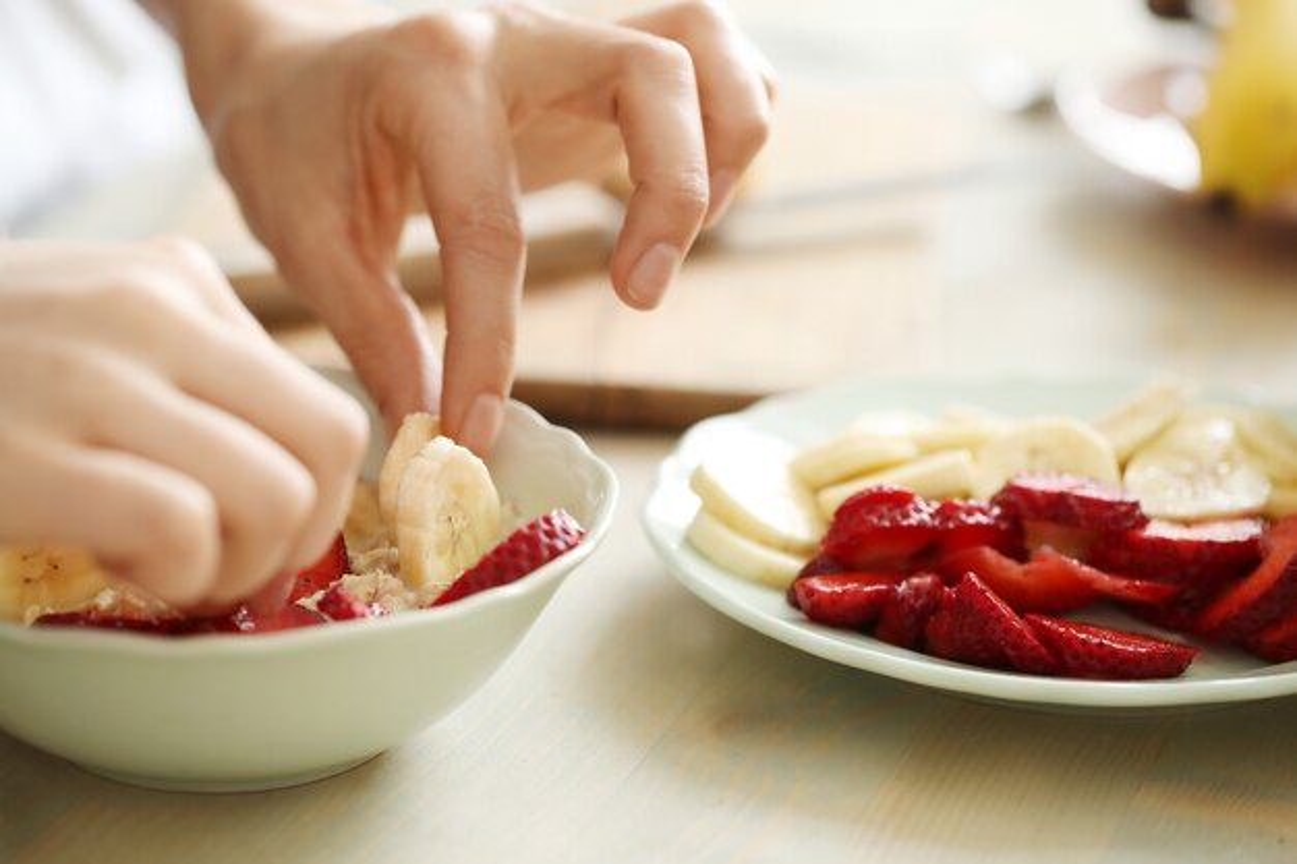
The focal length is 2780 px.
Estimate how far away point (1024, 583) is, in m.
0.597
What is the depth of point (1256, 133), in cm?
93.6
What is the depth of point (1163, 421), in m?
0.673
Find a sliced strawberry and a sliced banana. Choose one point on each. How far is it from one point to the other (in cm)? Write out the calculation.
Sliced strawberry: pixel (1109, 651), depth: about 57.2 cm
Sliced banana: pixel (444, 514), depth: about 57.0 cm
Offset in the image plane: about 14.0 cm
Depth offset = 57.2 - 57.0 = 0.2 cm
Total distance = sqrt(offset in the image plane^2 + depth offset^2) = sqrt(14.0^2 + 0.2^2) = 14.0 cm
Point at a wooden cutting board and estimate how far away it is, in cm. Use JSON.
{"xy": [740, 282], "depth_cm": 89.1}
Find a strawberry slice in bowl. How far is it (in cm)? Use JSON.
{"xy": [516, 556], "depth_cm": 53.9}
